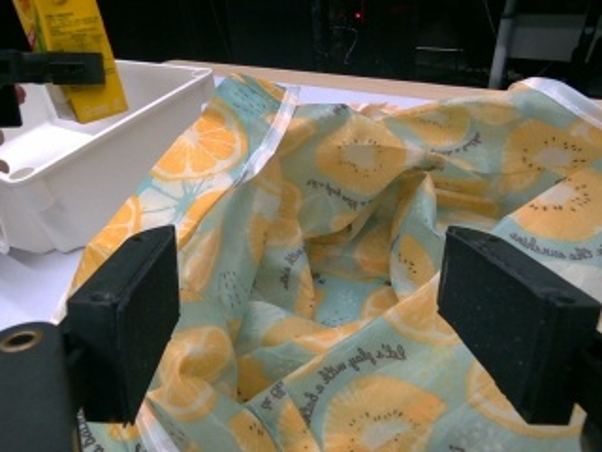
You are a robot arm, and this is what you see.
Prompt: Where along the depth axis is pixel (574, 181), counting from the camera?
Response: 18.9 centimetres.

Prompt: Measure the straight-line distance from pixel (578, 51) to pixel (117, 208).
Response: 108.5 centimetres.

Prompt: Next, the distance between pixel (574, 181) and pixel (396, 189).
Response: 8.2 centimetres.

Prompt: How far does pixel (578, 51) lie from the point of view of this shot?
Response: 96.8 centimetres.

